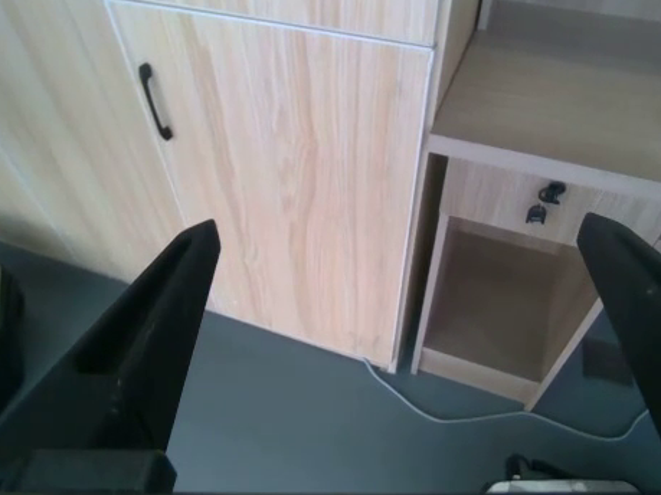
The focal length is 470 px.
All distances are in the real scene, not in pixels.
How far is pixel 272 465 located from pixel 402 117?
30.96 inches

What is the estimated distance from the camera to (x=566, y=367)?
1.120 meters

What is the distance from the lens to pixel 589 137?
1.995ft

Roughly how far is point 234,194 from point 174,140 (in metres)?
0.128

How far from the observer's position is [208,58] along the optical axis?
0.649m

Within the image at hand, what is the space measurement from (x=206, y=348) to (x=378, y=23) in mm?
900

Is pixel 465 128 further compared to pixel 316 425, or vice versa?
pixel 316 425

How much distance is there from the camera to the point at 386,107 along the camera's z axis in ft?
1.994

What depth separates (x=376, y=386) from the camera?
3.664 feet

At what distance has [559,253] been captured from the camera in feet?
3.787

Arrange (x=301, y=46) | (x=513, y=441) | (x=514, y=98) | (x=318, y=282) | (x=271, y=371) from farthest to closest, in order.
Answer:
(x=271, y=371) > (x=513, y=441) > (x=318, y=282) > (x=514, y=98) > (x=301, y=46)

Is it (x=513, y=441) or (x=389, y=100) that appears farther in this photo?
(x=513, y=441)

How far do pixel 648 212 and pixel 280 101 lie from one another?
0.506m

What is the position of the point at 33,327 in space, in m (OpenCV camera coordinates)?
(-0.762, 0.206, 1.246)

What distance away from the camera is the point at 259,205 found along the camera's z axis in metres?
0.825

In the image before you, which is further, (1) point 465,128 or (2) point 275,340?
(2) point 275,340

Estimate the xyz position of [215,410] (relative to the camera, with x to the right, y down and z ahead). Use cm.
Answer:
(-26.6, 37.7, 109.8)

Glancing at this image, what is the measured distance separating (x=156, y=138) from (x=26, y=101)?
10.48 inches

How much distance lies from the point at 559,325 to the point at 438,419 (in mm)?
342

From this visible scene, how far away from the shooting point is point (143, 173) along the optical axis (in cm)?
88.1

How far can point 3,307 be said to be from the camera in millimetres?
1048

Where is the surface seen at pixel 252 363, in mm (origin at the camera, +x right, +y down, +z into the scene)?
(-191, 284, 1165)

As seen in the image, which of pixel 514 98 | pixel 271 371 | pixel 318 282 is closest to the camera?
pixel 514 98
